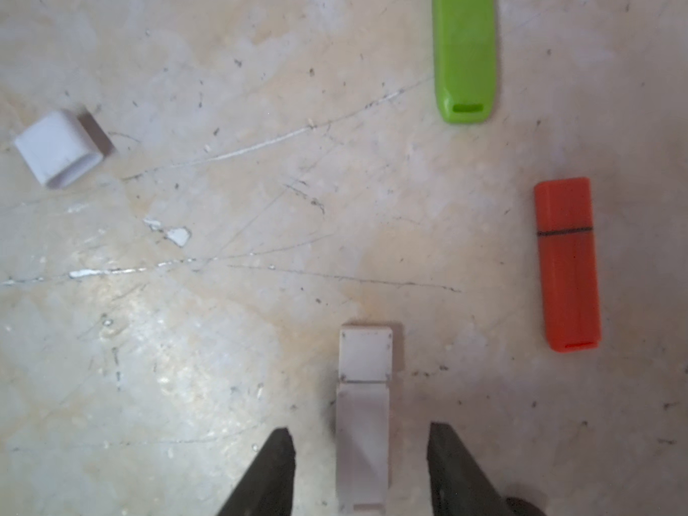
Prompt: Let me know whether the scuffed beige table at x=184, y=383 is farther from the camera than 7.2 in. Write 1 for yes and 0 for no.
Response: 0

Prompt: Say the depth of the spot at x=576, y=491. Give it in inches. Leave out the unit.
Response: 4.8

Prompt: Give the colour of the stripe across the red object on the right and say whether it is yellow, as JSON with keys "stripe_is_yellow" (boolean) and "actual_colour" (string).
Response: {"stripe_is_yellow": false, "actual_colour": "black"}

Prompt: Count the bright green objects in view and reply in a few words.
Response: one green object

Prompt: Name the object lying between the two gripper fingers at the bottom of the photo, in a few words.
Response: a pale, narrow stick-shaped object

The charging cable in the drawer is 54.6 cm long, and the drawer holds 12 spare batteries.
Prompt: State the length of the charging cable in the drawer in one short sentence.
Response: The charging cable is 54.6 cm long.

